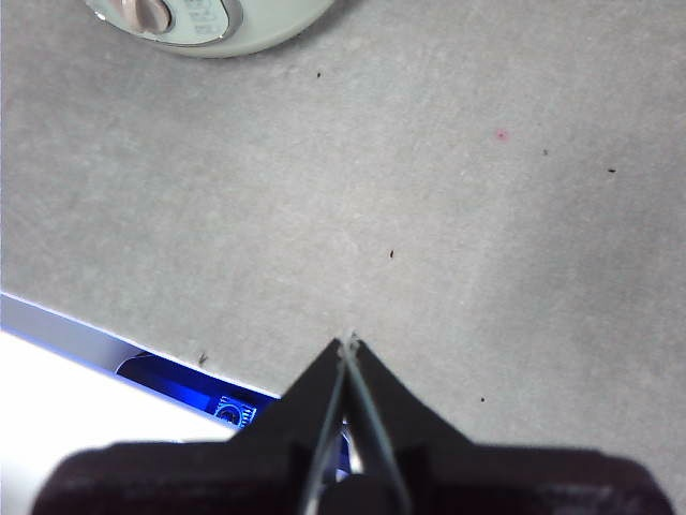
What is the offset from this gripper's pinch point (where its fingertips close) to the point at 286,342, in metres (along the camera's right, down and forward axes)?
(-0.048, 0.039, 0.228)

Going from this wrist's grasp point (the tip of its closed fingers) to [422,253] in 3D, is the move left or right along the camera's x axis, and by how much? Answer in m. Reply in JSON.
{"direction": "right", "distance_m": 0.055}

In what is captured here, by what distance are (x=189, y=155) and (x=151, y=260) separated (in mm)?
91

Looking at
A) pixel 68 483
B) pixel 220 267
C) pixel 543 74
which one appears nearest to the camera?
pixel 68 483

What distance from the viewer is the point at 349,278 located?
1.217 feet

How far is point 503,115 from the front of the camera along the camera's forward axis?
39.4cm

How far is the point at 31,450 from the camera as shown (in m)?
0.35

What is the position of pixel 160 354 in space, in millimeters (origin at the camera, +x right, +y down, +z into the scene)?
(-143, 74, 362)

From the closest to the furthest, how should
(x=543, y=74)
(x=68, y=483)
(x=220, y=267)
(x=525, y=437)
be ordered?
1. (x=68, y=483)
2. (x=525, y=437)
3. (x=220, y=267)
4. (x=543, y=74)

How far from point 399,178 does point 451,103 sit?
0.08 m

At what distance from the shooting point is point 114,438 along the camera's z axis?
0.35 meters

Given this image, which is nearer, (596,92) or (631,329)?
(631,329)

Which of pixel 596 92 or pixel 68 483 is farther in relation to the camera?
pixel 596 92

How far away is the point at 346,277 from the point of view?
371 mm

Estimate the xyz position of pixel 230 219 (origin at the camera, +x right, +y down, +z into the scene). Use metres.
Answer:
(-0.096, -0.029, 0.384)

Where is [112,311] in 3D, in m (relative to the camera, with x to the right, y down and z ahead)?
(-0.182, 0.042, 0.370)

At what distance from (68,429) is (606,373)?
1.276ft

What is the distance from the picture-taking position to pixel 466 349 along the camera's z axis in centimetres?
35.6

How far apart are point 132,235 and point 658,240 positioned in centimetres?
40.6

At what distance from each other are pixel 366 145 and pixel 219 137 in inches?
4.76

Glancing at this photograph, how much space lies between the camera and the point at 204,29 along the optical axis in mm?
345

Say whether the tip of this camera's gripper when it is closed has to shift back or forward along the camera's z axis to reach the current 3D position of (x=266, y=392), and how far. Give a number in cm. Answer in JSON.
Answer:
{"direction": "forward", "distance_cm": 22.1}

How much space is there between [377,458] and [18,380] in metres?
0.38

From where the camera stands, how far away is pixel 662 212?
0.37 meters

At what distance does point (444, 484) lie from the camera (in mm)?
53

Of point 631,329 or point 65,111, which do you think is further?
point 65,111

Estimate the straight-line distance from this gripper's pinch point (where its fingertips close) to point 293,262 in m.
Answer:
0.25
